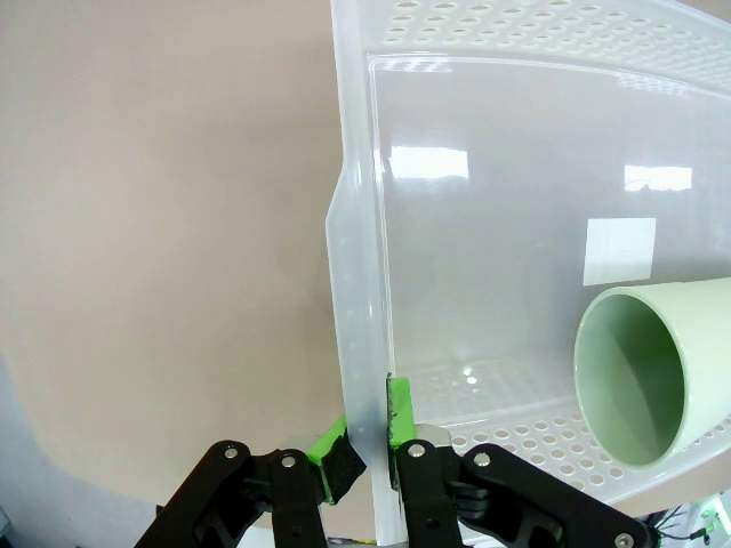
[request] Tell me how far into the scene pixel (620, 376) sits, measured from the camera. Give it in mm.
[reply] 186 mm
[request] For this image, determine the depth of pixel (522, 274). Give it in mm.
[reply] 225 mm
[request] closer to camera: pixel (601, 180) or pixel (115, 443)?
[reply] Pixel (601, 180)
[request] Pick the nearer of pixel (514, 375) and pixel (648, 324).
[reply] Pixel (648, 324)
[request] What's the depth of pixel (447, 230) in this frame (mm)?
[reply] 221 mm
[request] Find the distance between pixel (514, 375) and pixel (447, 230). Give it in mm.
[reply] 101 mm
